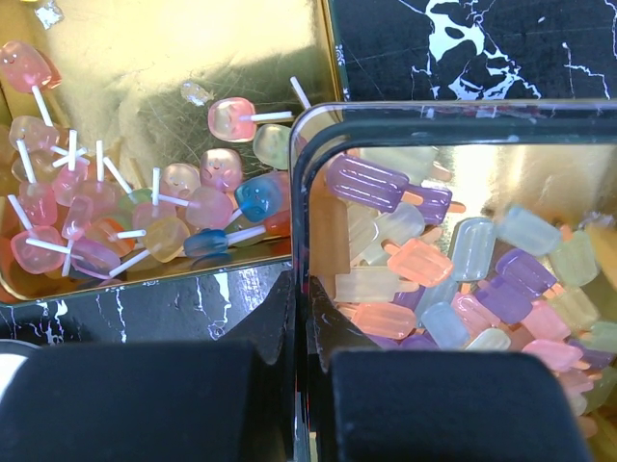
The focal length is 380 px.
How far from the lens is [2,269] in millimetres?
184

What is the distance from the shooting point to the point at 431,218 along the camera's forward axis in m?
0.149

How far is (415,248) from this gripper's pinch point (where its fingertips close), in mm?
47

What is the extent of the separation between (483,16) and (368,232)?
13.1 centimetres

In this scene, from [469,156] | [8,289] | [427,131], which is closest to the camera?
[427,131]

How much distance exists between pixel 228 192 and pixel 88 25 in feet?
0.364

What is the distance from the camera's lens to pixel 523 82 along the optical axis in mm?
191

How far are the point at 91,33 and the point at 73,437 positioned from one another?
0.726 ft

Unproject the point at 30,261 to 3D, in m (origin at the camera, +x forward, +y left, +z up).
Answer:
(0.185, 0.140, -0.013)

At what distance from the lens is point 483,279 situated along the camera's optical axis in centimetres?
15.9

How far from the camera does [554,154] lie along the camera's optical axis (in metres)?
0.142

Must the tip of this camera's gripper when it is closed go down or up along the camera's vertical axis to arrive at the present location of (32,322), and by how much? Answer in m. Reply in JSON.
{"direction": "down", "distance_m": 0.033}

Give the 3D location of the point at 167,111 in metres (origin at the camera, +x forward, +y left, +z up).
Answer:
(0.197, 0.075, 0.065)

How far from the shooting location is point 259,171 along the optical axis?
198mm

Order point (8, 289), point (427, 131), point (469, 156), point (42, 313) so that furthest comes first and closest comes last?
point (42, 313) > point (8, 289) > point (469, 156) > point (427, 131)

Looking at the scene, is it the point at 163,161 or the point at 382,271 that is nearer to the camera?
the point at 382,271

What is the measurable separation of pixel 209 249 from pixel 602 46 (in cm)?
22.2

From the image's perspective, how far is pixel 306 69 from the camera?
0.192 meters

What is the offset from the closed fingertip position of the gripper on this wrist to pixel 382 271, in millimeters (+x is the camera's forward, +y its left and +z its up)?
(2, -31, 4)

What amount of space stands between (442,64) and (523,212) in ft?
0.294

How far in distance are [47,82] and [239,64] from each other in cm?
10.2

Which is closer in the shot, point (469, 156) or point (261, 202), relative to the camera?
point (469, 156)

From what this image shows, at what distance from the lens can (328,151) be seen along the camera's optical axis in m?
0.110

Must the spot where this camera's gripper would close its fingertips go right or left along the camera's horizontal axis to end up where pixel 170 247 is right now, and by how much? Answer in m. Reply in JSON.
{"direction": "left", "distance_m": 0.067}

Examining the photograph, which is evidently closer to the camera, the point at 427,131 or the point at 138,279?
the point at 427,131

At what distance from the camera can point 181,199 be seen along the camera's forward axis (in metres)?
0.190

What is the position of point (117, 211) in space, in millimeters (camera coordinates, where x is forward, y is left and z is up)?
(188, 97, 12)
